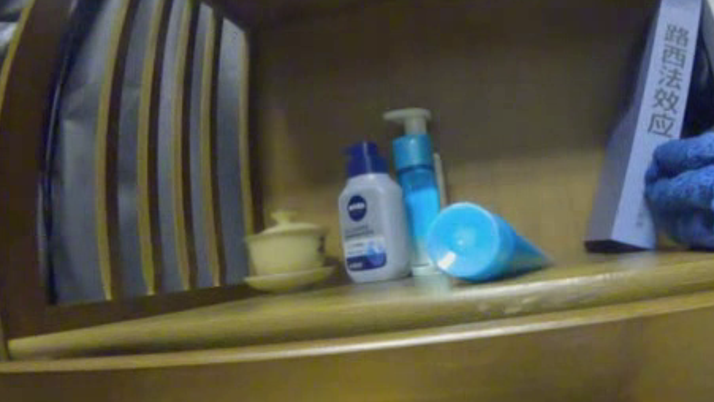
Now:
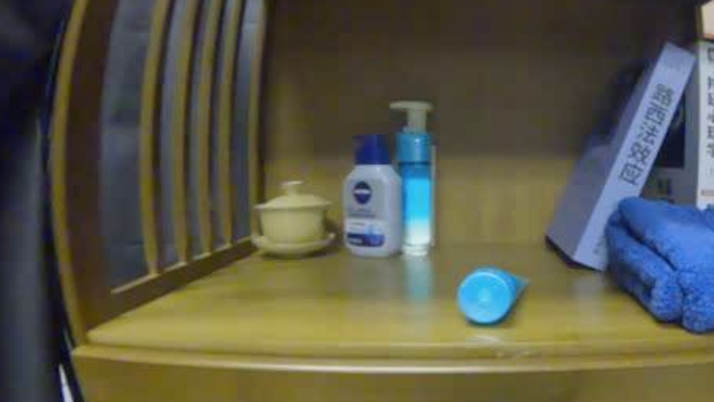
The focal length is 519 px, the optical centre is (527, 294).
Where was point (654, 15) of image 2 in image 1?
out of view
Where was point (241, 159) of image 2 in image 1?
[229, 198]
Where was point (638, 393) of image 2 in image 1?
out of view
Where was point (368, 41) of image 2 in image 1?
[355, 62]
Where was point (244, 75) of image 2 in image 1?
[230, 109]
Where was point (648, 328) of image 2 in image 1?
out of view
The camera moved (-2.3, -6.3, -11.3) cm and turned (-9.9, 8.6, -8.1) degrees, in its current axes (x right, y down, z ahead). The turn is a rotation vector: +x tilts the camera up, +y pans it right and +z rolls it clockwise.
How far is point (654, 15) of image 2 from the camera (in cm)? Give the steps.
Same point in image 1: out of view, so can't triangulate
Estimated depth ≈ 55.6 cm
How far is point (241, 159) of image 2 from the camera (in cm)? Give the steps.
Same point in image 1: (229, 198)
Lens distortion: too large to triangulate
Estimated depth ≈ 49.4 cm
